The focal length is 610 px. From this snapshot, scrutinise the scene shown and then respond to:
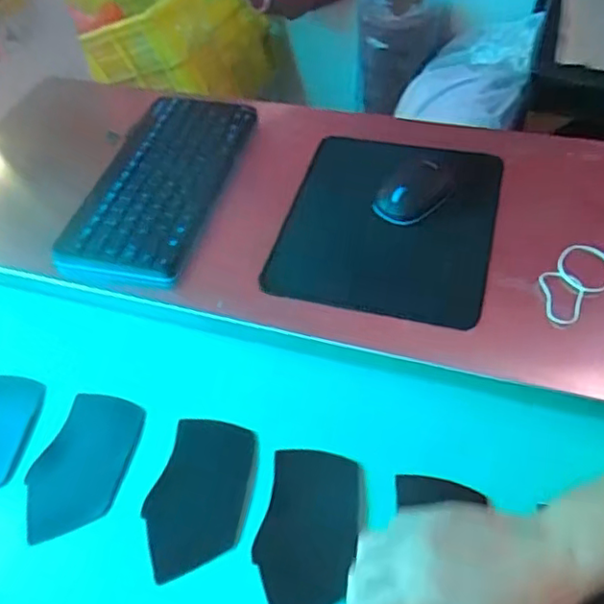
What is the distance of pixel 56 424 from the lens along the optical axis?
21.31 inches

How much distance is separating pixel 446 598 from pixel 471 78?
1.228 meters

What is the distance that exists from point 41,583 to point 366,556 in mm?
255

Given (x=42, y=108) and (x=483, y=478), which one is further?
(x=42, y=108)

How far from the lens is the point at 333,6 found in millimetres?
1675

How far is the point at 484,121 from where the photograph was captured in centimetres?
122.5

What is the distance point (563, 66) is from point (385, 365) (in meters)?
0.764

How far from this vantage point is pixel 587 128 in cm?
105.6

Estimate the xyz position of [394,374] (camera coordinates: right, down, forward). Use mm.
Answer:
(82, 65, 546)

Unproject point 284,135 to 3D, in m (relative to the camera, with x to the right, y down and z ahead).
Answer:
(-0.022, -0.212, 0.783)

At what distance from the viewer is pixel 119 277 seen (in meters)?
0.609

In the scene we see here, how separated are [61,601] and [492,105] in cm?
116.0

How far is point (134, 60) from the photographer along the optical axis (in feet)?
4.952

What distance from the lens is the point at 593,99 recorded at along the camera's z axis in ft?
3.373

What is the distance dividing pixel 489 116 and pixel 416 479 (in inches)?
37.04

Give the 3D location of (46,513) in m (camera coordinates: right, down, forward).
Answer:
(-0.206, 0.170, 0.492)

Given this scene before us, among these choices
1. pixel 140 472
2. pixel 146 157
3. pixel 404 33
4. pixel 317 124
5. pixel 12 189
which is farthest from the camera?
pixel 404 33

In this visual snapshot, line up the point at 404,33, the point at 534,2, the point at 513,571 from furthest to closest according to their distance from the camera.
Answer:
the point at 404,33 → the point at 534,2 → the point at 513,571

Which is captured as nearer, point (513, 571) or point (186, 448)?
point (513, 571)

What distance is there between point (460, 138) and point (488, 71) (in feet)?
2.411

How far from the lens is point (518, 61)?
1350mm

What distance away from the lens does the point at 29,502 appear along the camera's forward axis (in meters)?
0.497

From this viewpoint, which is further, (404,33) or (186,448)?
(404,33)
